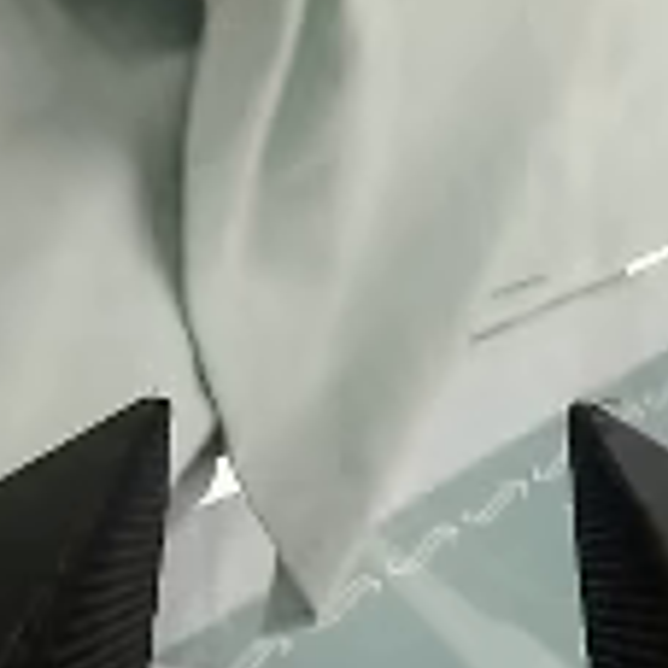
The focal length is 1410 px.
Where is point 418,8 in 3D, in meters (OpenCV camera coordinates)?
(0.019, -0.075, 0.319)

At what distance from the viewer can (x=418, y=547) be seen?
0.39 meters

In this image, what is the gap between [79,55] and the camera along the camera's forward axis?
24.9cm

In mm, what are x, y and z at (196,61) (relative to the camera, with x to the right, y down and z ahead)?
(-27, -53, 273)

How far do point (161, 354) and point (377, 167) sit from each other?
72 millimetres

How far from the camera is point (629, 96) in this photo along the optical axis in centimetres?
40.7

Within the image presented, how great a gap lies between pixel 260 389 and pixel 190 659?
6.5 cm

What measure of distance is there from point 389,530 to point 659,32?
16.6 centimetres

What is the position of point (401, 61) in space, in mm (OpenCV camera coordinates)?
(15, -63, 320)

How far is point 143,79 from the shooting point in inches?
10.35

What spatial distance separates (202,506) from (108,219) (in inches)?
3.07

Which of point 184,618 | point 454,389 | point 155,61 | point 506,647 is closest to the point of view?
point 155,61

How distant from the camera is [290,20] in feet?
0.94

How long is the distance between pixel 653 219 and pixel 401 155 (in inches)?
5.55

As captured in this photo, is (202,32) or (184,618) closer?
(202,32)

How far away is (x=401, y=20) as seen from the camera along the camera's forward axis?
315 millimetres

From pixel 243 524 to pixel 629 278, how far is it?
17.3cm

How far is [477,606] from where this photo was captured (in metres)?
0.43

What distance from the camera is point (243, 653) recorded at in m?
0.34

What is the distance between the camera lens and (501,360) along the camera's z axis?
396 millimetres

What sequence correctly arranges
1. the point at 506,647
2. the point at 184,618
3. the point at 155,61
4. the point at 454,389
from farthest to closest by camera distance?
the point at 506,647
the point at 454,389
the point at 184,618
the point at 155,61

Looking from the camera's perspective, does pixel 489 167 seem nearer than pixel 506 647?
Yes
